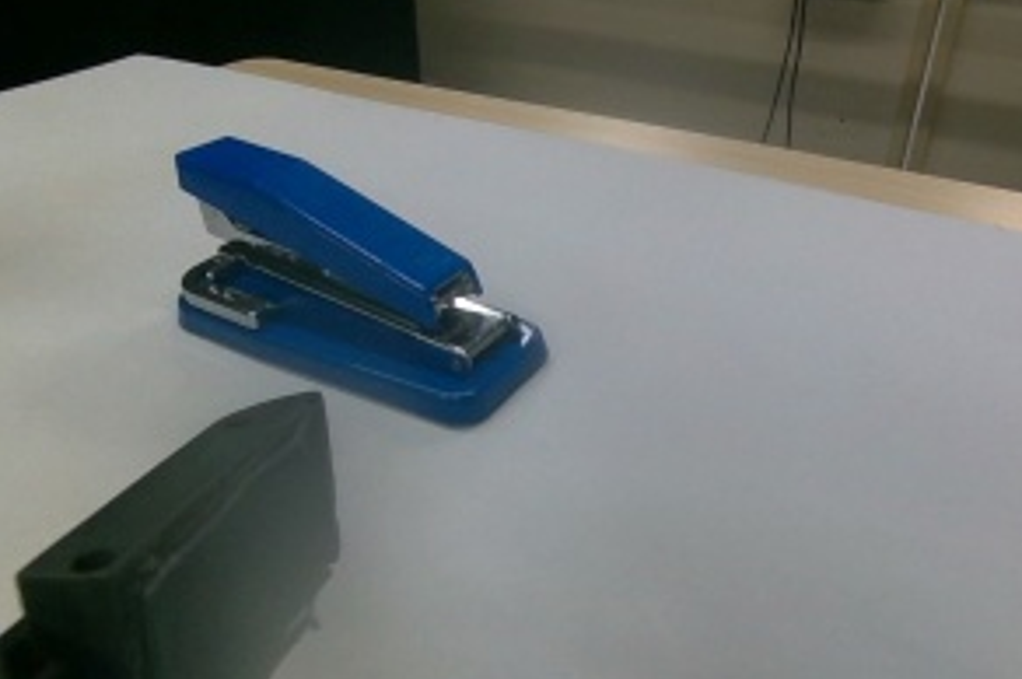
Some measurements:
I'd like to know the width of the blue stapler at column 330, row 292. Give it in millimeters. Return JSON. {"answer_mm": 57}
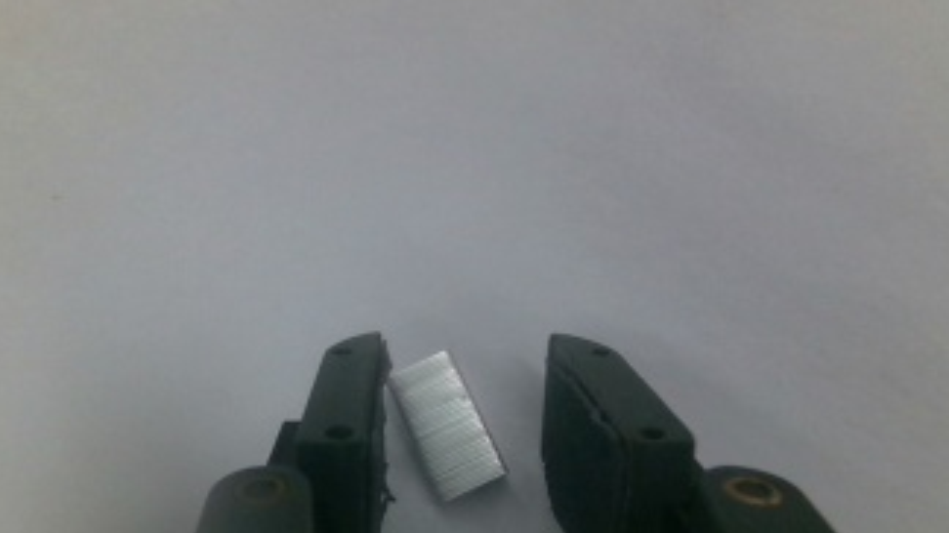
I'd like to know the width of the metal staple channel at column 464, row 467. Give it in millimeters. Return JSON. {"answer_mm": 12}
